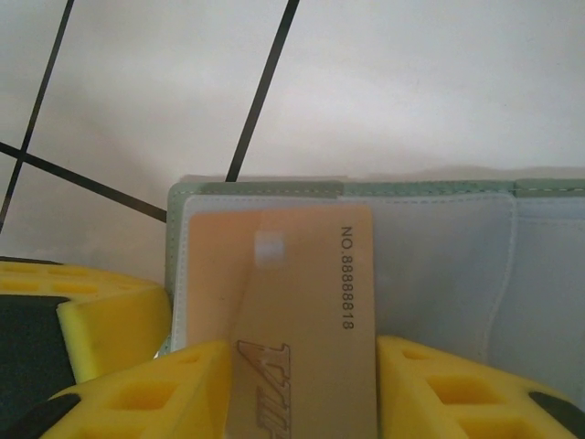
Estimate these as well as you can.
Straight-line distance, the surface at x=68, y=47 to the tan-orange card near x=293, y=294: 14.1 cm.
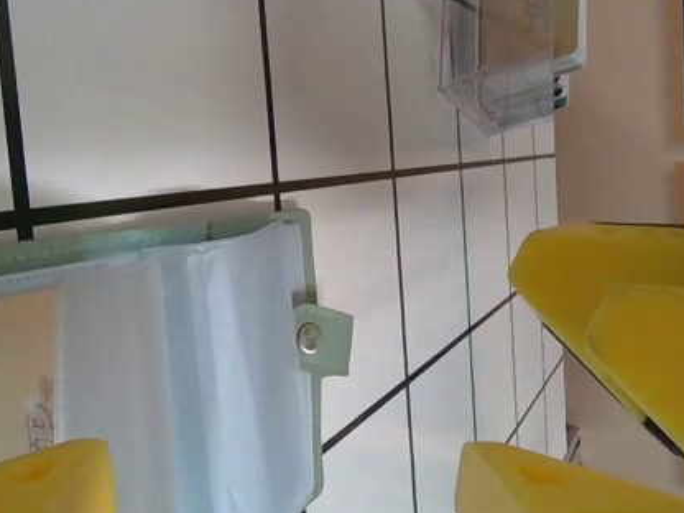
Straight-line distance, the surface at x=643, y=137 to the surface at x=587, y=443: 32.7 cm.
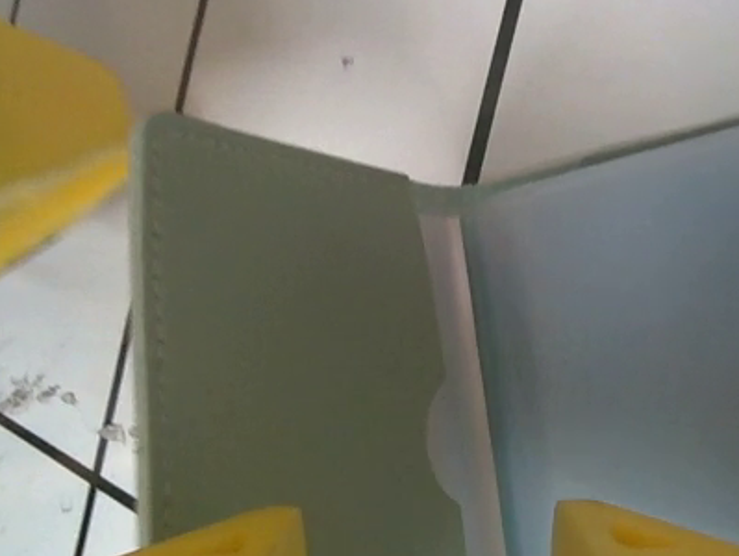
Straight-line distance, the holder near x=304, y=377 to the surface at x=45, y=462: 16.4 cm.
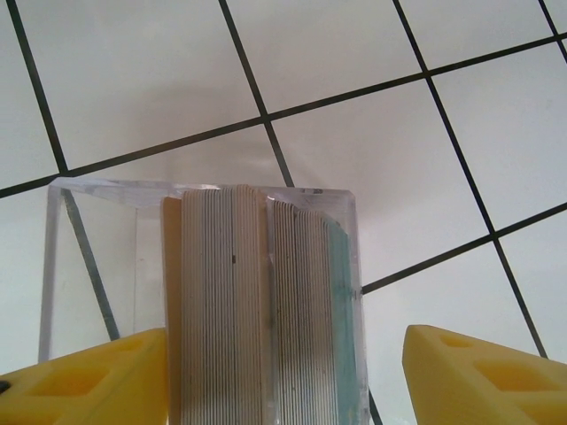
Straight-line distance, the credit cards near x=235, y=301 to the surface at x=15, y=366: 12.5 cm.
